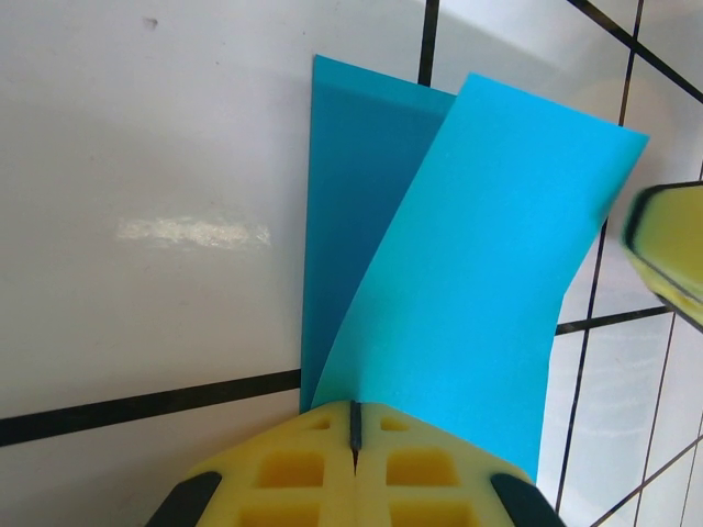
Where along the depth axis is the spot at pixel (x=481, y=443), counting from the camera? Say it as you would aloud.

one hundred twenty-eight millimetres

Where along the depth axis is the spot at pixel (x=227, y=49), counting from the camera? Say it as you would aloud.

sixty-eight millimetres

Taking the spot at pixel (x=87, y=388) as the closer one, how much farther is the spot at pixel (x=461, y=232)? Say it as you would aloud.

forty-three millimetres

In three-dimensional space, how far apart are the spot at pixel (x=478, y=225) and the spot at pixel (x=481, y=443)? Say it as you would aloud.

sixty-five millimetres

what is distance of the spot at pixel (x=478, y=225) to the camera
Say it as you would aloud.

one hundred nine millimetres

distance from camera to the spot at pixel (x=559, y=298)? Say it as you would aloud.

one hundred forty-two millimetres

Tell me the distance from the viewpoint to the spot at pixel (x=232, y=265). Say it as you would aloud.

seventy-four millimetres

